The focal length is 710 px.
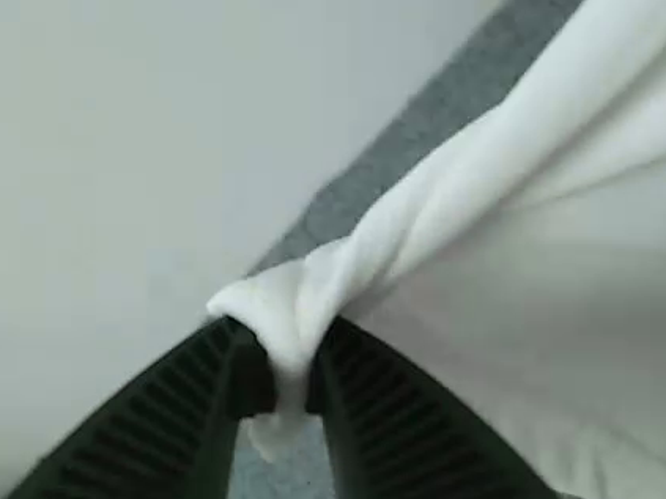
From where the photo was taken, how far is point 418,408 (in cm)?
10.5

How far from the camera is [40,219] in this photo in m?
0.585

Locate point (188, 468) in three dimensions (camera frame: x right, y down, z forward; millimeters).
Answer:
(-19, 28, 94)

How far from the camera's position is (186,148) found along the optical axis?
1.880 feet

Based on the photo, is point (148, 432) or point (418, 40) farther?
point (418, 40)

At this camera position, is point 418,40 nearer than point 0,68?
No

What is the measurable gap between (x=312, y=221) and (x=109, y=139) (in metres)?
0.180

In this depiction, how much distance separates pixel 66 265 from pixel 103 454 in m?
0.559

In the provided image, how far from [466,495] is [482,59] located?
50.3 cm

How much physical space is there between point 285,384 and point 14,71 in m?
0.466

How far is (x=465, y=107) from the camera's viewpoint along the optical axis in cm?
53.9

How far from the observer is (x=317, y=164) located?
23.87 inches

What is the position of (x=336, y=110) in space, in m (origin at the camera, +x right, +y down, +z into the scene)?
(0.003, -0.114, 0.580)

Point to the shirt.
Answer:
(606, 216)

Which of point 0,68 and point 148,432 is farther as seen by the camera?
point 0,68

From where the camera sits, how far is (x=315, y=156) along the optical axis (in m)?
0.602

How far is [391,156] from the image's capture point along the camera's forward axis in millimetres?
574

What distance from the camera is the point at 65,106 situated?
0.532 m
